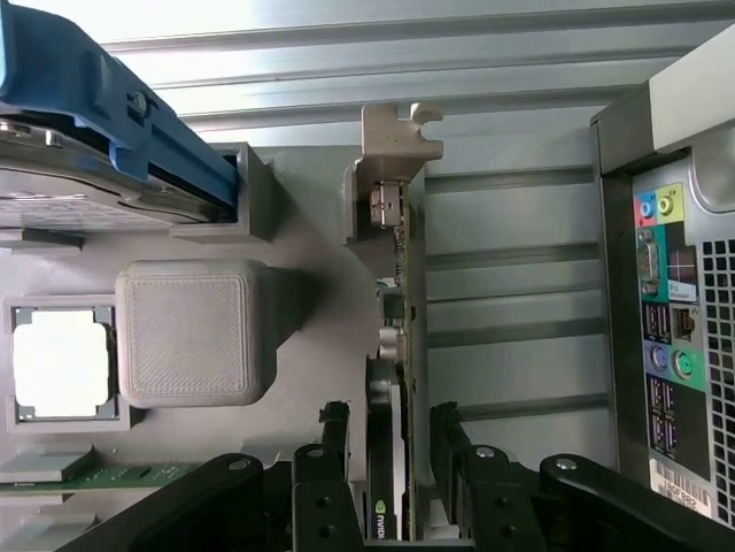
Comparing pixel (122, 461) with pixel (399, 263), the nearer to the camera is pixel (399, 263).
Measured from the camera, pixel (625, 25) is 23.1 cm away.
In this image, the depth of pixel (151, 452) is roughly 22.6 cm.
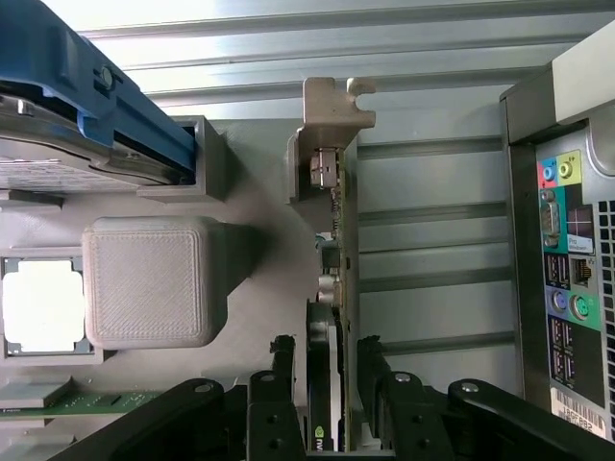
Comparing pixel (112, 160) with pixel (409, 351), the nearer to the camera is pixel (112, 160).
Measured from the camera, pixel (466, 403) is 9.4 cm away.
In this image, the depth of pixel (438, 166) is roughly 22.6 cm.
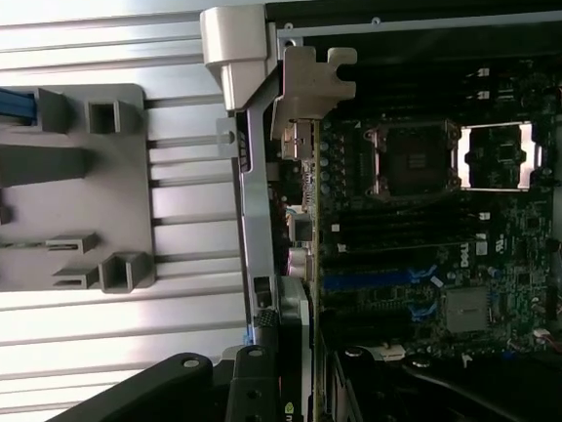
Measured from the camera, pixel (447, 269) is 39.9 cm away.
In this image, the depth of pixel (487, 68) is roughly 35.7 cm.
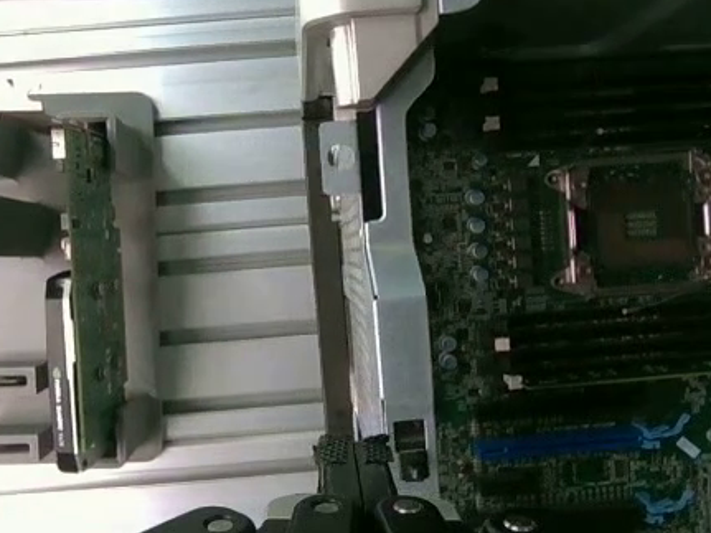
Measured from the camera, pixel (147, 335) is 36.1 cm away.
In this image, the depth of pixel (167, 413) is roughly 36.7 cm.
